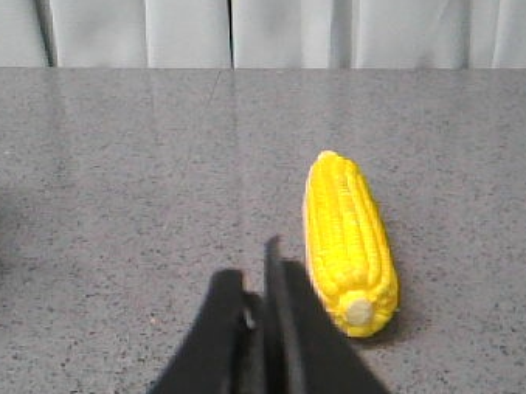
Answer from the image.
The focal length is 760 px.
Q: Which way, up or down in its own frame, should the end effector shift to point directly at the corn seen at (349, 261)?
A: down
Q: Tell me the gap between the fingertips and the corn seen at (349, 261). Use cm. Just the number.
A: 30.2
